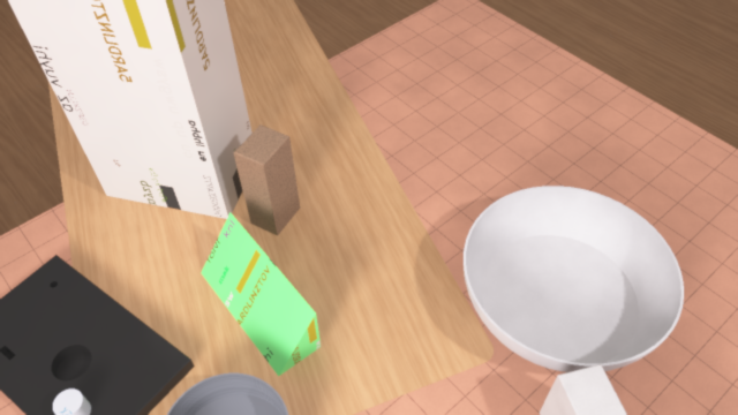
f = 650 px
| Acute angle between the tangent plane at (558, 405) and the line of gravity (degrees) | 0 |
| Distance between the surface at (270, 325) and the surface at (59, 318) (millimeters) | 136 |
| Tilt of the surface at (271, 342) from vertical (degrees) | 37 |
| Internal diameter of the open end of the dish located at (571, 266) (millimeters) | 128 |
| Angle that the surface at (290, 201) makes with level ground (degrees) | 90 |
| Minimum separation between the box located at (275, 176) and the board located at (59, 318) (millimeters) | 102 |
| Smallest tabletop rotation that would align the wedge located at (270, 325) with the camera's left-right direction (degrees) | 52 |
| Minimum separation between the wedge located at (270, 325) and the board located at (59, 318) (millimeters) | 37 |
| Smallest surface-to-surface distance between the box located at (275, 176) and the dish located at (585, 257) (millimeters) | 126 |
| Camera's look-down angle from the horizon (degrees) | 51 |
